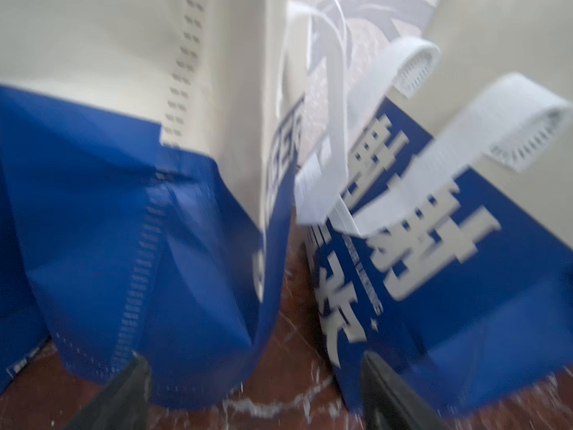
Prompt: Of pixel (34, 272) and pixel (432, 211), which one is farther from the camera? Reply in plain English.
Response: Pixel (432, 211) is deeper.

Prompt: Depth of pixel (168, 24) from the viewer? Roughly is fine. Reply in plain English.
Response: It's about 8 centimetres away.

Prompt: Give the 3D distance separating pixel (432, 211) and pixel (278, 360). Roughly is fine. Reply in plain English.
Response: approx 17 centimetres

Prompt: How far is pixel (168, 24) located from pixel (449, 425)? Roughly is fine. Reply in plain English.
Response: It's about 34 centimetres.

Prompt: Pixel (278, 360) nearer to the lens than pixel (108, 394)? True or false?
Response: False

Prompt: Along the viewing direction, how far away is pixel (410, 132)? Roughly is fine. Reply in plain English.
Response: Maybe 19 centimetres.

